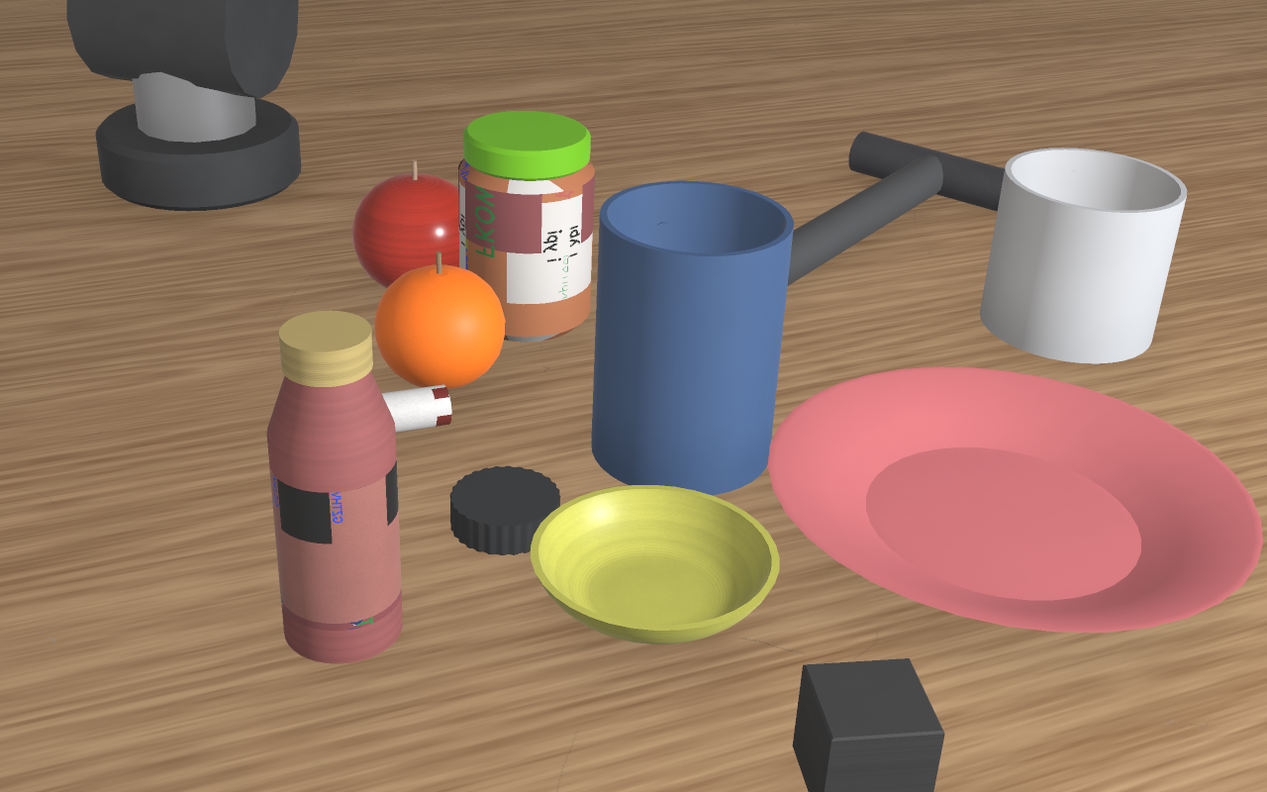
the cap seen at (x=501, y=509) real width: 1.6 inches
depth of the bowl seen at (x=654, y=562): 23.3 inches
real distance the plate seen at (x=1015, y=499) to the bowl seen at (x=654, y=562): 6.5 inches
